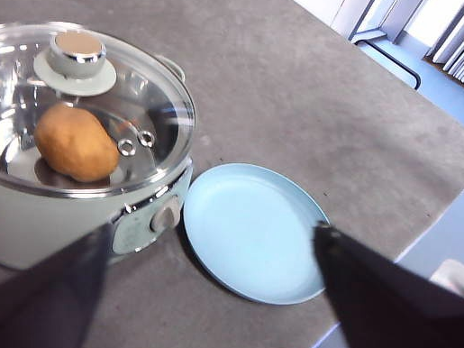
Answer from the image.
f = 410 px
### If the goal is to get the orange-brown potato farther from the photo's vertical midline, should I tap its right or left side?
right

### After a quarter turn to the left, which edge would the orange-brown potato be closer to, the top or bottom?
bottom

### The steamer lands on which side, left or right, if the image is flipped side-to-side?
right

